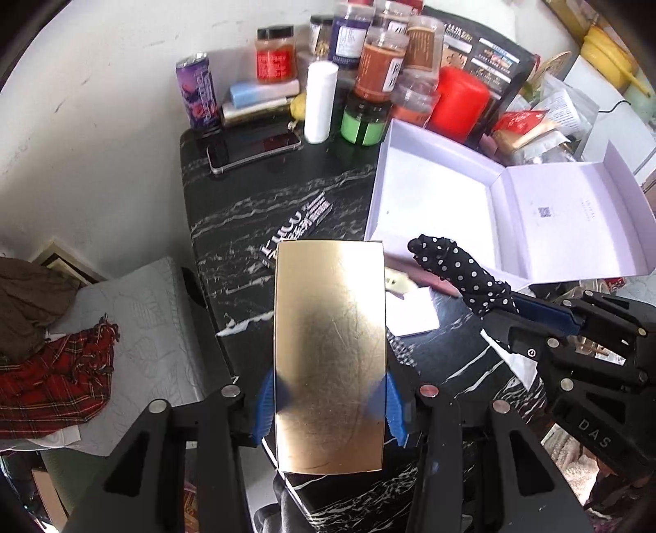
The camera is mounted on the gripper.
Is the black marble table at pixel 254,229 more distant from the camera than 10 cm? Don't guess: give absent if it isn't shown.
yes

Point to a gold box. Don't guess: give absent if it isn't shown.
330,349

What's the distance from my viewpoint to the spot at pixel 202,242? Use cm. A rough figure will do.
The z-distance from the camera to the spot at pixel 202,242 is 28 cm.

